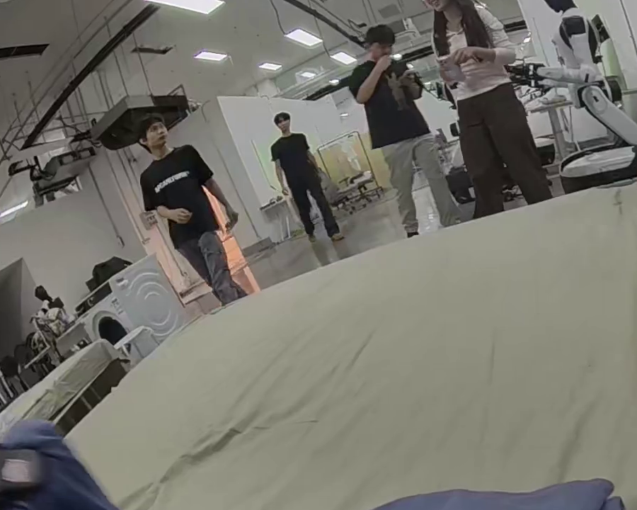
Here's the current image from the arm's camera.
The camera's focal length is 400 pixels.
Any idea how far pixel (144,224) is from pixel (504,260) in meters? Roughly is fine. 8.5
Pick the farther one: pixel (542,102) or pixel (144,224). pixel (144,224)
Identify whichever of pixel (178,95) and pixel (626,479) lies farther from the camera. pixel (178,95)
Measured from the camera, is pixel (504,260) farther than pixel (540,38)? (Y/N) N
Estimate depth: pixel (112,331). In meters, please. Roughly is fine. 2.9
